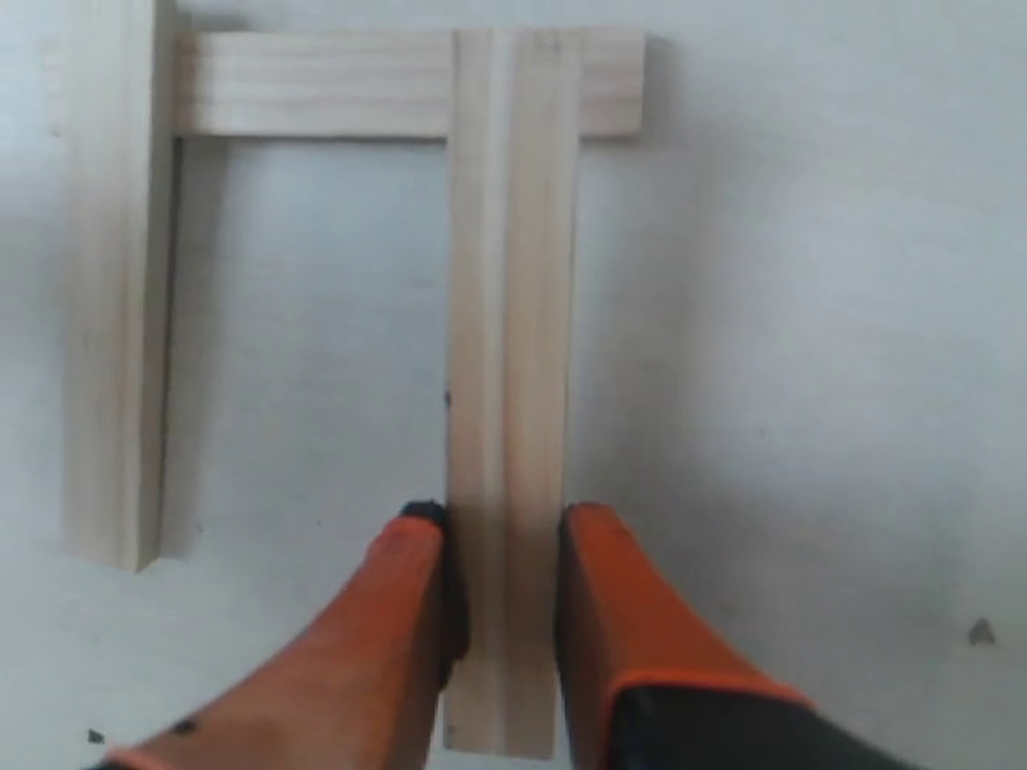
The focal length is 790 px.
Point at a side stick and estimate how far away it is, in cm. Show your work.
Location: (117, 273)
Opposite edges: (71, 283), (168, 285)
Size in the image = sqrt((168 - 71)^2 + (285 - 283)^2) = 97 px
Actual size: about 1.7 cm
Depth = focal length * actual size / size in the image = 790 * 1.7 / 97 = 13.8 cm
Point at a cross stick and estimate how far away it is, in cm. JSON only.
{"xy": [321, 84], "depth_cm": 13.9}
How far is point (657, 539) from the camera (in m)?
0.15
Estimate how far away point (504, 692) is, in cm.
10.4
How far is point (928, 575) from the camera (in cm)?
13.9
